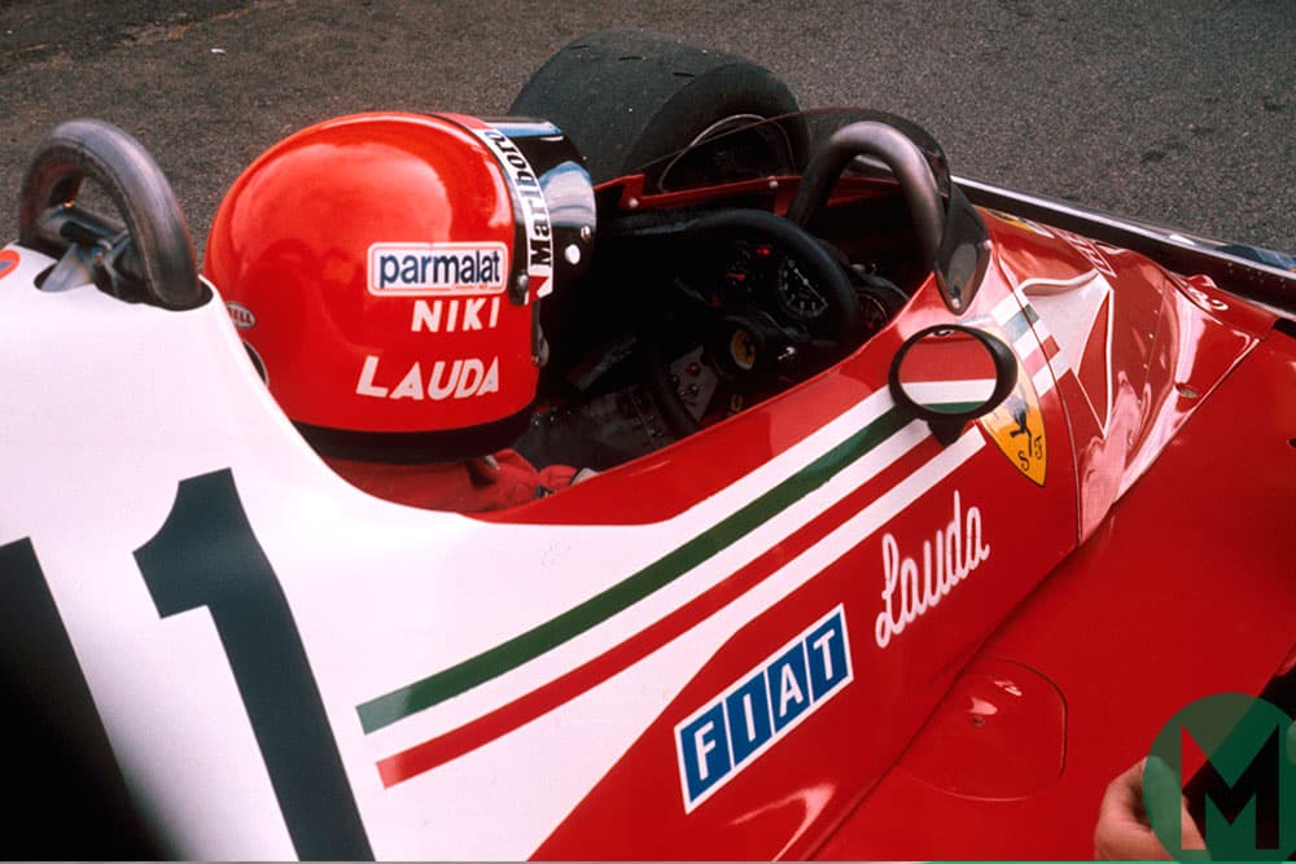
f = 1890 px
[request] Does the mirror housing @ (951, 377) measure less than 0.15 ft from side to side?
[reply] no
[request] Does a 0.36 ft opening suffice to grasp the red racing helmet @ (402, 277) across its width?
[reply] no
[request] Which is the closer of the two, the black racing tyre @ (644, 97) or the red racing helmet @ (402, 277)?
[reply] the red racing helmet
